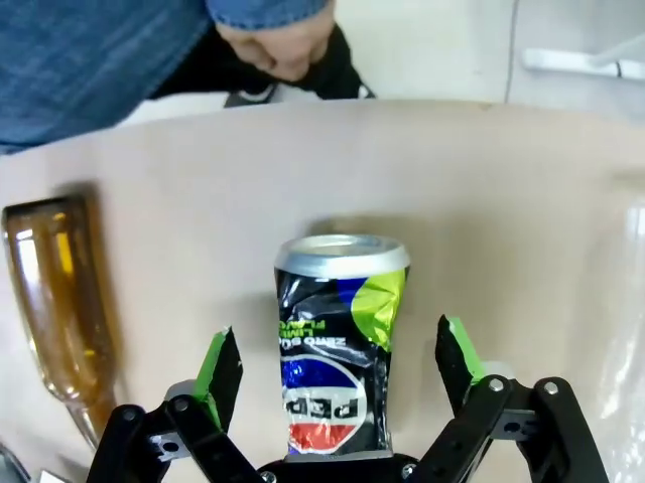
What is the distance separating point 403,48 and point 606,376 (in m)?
0.80

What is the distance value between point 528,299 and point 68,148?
0.24m

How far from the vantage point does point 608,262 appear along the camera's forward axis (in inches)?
5.00

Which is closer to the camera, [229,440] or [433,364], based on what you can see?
[229,440]

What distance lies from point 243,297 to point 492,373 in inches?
4.37

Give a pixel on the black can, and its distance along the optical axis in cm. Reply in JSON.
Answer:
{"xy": [338, 302], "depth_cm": 11.6}

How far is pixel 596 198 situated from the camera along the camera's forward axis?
0.12 meters

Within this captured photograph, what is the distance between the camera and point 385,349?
0.12 meters

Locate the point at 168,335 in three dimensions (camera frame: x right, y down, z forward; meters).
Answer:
(-0.077, 0.044, 0.179)

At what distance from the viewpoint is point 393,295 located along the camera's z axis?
4.67 inches

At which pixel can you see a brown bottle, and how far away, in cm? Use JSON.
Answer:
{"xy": [55, 302], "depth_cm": 15.9}

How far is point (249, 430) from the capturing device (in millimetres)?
189

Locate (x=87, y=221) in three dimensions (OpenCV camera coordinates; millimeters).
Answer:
(-124, -17, 172)

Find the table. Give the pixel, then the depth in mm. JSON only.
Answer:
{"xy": [503, 201], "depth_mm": 133}

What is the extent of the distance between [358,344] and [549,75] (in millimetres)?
860

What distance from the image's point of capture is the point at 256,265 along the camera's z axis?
16.1 cm

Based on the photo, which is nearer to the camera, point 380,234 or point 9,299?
point 380,234

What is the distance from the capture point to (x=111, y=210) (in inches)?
6.66

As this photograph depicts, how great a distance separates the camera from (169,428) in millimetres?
89

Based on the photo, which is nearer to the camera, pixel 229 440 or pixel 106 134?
pixel 229 440
